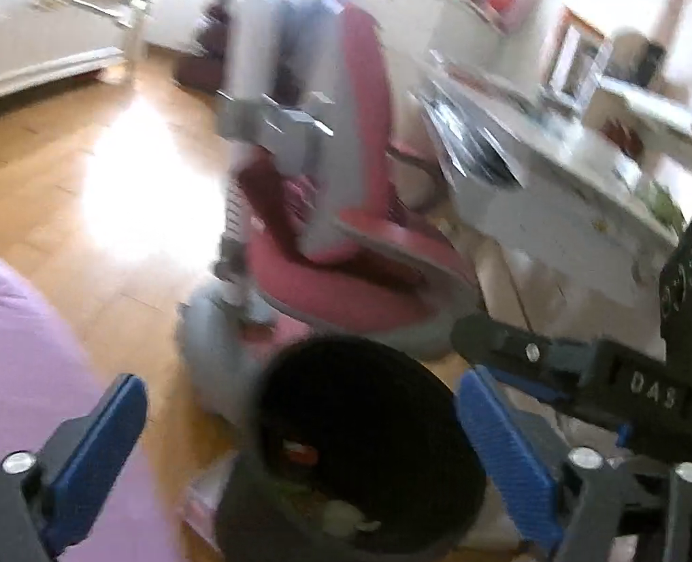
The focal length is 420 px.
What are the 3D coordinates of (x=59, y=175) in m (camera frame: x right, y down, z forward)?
(-1.051, -0.387, 1.254)

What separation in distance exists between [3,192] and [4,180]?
7.9 centimetres

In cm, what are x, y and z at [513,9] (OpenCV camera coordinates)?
(106.8, -161.6, 202.1)

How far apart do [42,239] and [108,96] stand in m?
1.400

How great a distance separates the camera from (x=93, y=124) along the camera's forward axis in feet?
5.359

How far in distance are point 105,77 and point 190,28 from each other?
1162 mm

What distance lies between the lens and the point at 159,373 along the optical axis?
2.881 feet

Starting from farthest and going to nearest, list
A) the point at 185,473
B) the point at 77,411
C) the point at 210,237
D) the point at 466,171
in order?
1. the point at 210,237
2. the point at 185,473
3. the point at 466,171
4. the point at 77,411

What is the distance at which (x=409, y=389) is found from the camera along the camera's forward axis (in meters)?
0.535

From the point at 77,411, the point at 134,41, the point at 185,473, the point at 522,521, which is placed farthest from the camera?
the point at 134,41

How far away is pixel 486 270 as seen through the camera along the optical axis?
1.430 metres

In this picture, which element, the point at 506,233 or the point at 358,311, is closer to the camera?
the point at 506,233

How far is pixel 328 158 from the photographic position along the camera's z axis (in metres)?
0.576

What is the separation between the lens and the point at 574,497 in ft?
0.221

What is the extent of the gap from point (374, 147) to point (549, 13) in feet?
6.953

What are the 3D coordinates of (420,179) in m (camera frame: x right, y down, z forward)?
(0.194, -0.259, 1.051)

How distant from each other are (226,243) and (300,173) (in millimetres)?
284

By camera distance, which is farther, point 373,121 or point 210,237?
point 210,237

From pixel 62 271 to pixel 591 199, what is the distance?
1.176m

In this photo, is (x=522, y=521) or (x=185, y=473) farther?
(x=185, y=473)

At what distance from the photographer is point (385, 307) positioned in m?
0.644

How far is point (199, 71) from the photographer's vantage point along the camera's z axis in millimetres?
2429

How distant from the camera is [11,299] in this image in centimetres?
21.4
